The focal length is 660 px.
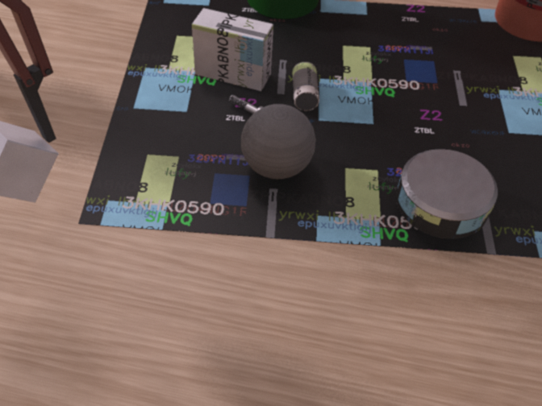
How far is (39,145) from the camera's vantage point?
18.49 inches

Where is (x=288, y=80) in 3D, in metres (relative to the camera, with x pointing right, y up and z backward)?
(0.019, 0.136, -0.733)

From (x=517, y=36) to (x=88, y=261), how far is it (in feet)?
1.855

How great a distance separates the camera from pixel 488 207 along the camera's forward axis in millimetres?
582

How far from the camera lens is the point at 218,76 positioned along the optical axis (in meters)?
0.723

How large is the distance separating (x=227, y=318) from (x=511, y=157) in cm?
33.6

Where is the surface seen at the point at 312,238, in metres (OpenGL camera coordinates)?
(0.037, -0.032, -0.593)

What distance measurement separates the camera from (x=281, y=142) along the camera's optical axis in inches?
23.07

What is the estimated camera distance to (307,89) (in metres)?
0.684

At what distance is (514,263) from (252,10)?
1.438 ft

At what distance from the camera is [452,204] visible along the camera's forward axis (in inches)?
22.83

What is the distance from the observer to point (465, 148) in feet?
2.213

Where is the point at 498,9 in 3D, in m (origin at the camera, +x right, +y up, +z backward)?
(0.275, 0.236, -0.814)

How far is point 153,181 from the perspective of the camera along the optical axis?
62.9 centimetres

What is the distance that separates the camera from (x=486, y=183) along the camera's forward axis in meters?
0.597

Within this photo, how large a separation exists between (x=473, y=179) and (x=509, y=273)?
0.290 feet

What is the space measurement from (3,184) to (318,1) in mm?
501

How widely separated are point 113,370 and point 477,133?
0.432 meters
